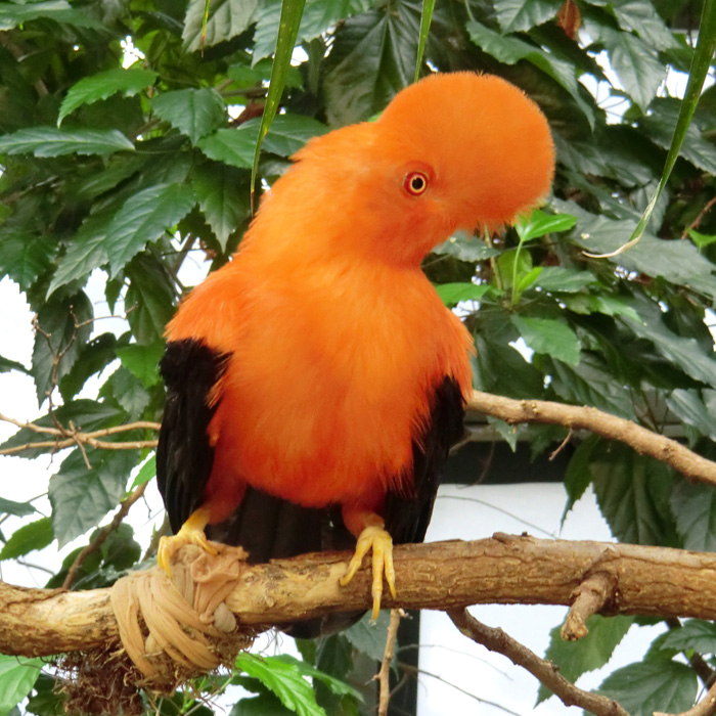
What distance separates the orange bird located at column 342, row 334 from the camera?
The camera is separated from the orange bird located at column 342, row 334 by 22.5 in.

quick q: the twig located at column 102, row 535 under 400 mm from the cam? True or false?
false

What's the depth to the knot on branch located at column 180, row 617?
Looking through the camera, the knot on branch located at column 180, row 617 is about 23.1 in away.

